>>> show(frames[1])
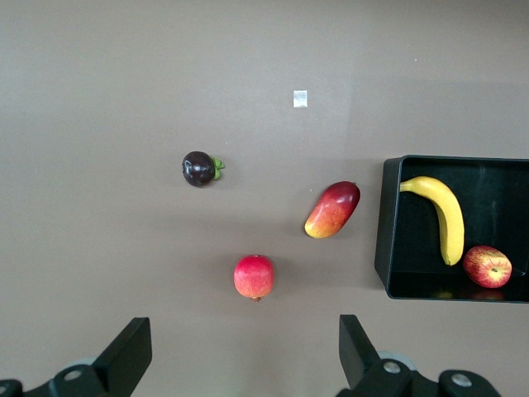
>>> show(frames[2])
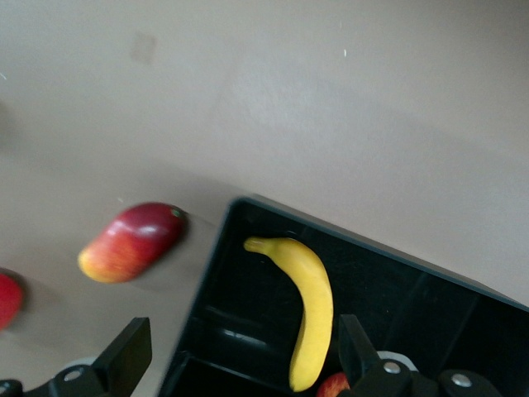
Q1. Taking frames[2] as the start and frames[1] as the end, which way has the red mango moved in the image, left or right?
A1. right

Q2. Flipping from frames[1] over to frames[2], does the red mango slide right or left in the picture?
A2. left

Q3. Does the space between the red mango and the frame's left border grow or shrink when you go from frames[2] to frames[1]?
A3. grow

